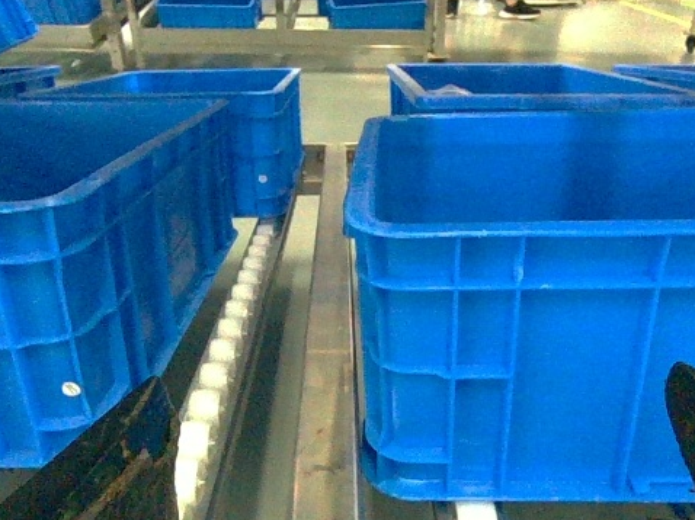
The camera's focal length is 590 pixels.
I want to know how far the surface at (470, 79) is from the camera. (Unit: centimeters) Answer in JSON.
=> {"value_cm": 103.0}
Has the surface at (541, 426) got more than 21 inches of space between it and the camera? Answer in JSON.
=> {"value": false}
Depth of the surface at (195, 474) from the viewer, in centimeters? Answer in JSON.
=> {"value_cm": 34.8}
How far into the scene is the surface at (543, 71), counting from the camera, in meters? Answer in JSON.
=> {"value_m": 1.048}
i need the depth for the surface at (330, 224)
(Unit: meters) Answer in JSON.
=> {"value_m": 0.707}
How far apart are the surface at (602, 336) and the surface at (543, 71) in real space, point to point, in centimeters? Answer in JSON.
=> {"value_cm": 89.5}
